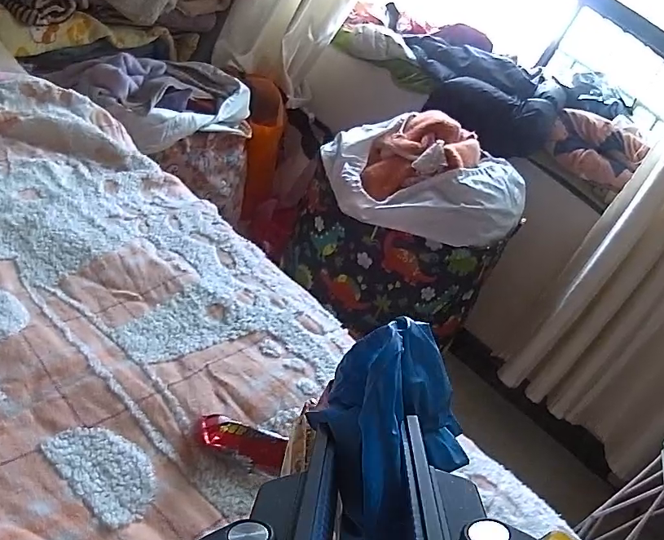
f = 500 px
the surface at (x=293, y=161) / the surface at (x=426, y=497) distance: 1.56 metres
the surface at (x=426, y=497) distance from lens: 0.08 metres
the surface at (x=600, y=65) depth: 1.81 metres
